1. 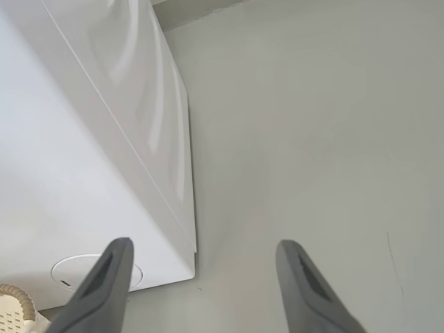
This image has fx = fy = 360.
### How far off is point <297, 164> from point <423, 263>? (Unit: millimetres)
184

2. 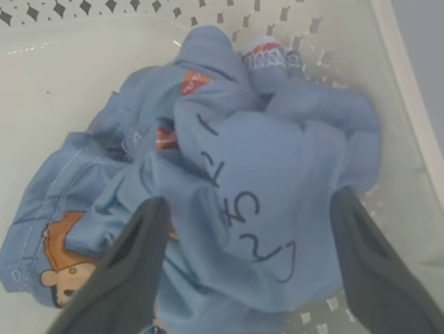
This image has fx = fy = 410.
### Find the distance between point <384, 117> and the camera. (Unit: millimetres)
123

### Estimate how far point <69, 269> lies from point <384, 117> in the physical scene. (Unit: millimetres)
137

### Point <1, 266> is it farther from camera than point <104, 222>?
Yep

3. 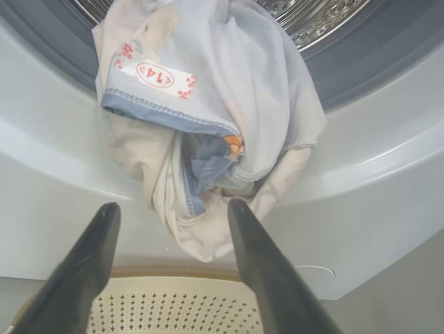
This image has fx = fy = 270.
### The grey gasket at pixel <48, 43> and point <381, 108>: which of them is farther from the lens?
point <381, 108>

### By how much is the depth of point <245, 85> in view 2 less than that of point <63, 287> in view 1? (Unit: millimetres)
276

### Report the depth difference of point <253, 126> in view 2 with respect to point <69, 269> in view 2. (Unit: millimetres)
-76

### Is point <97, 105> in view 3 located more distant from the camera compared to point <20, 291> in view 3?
Nope

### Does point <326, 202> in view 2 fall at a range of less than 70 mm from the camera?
Nope

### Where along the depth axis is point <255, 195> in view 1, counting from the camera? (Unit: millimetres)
472

